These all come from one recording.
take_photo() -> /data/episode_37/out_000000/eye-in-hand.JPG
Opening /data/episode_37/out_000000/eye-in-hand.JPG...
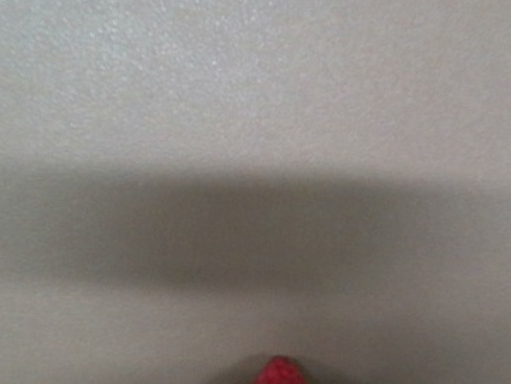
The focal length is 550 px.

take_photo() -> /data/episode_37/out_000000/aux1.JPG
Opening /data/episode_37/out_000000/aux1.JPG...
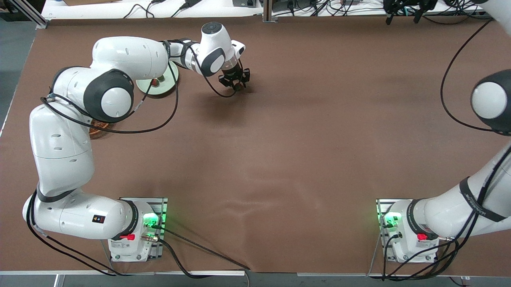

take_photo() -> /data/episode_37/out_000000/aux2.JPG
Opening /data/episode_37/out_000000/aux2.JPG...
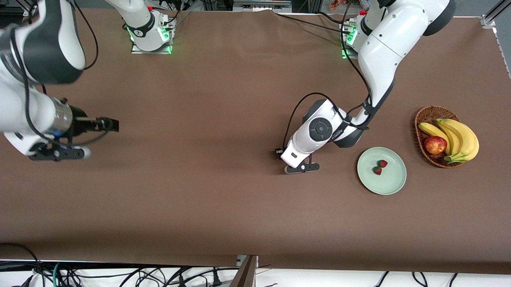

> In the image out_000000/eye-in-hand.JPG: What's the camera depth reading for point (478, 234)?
146 millimeters.
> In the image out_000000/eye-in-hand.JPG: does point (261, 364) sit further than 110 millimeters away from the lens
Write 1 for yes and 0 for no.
1
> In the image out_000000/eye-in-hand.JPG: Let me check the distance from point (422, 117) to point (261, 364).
80 millimeters.
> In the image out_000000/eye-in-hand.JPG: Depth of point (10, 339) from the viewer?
146 millimeters.
